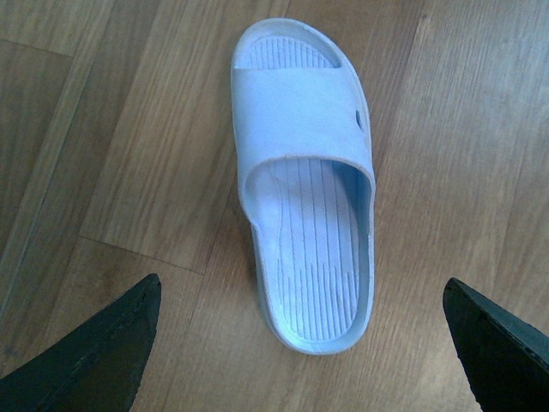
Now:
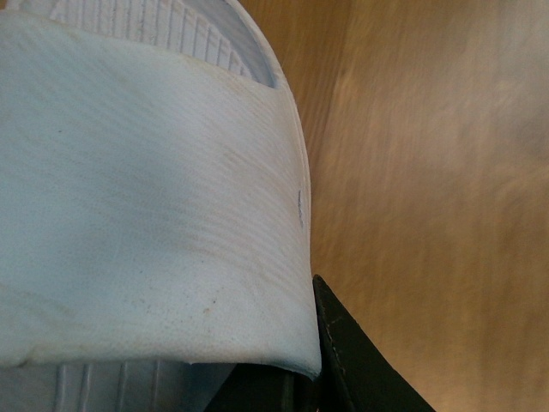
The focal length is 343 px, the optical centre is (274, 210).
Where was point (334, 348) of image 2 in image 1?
on the gripper
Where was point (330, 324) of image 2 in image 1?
on the gripper
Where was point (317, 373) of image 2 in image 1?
on the gripper
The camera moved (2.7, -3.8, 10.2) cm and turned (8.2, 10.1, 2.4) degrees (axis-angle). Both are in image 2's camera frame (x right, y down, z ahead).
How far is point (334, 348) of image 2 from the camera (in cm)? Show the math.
Match in image 1: it moves with the camera, so can't triangulate
Depth ~ 6.7 cm
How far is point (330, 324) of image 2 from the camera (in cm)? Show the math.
Match in image 1: it moves with the camera, so can't triangulate
Depth ~ 7.2 cm
